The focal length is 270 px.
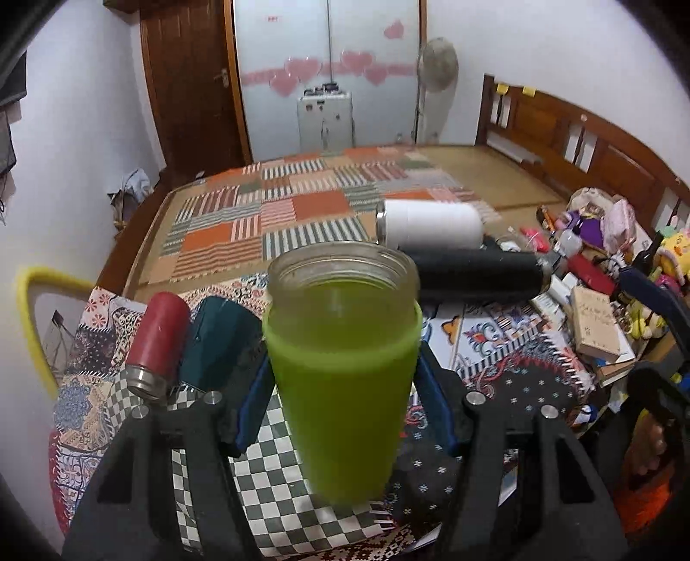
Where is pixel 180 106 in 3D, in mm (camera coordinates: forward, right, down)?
(1755, -1570, -1632)

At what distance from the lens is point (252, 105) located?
62.93 inches

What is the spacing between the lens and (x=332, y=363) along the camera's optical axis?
3.49 inches

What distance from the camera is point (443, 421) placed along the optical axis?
0.074 metres

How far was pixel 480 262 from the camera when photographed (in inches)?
10.58

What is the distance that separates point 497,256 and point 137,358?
40.8 cm

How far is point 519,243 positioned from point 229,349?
32.18 inches

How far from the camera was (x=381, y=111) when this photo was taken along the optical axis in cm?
188.6

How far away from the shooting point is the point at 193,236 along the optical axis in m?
0.771

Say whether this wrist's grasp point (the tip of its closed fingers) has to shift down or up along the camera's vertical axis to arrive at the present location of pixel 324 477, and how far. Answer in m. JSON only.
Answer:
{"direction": "down", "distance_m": 0.076}

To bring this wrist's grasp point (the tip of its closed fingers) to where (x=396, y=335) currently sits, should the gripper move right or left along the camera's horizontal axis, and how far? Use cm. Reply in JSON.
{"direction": "right", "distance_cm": 1.8}

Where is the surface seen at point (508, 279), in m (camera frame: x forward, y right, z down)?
(0.266, 0.189, 0.001)

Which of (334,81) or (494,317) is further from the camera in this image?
(334,81)

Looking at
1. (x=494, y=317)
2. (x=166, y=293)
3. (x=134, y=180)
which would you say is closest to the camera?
(x=166, y=293)

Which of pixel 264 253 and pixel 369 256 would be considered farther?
pixel 264 253

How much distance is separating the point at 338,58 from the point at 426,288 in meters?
2.079

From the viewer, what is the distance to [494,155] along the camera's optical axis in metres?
1.348

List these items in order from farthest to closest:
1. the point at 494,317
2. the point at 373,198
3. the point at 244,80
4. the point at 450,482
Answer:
the point at 244,80 → the point at 373,198 → the point at 494,317 → the point at 450,482

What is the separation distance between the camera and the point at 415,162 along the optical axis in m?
1.143

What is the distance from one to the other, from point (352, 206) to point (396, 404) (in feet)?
2.597

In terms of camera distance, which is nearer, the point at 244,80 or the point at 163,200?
the point at 163,200

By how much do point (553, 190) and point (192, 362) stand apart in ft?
5.142

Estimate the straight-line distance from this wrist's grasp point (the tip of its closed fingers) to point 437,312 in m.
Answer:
0.200

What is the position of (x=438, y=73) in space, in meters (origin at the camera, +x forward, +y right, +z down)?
(1.289, 0.623, -1.362)

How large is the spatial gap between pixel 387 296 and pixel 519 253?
10.73 inches

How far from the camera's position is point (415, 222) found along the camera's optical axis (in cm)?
30.4

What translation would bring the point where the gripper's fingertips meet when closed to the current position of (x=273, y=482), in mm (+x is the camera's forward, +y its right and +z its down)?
(39, -60, 138)
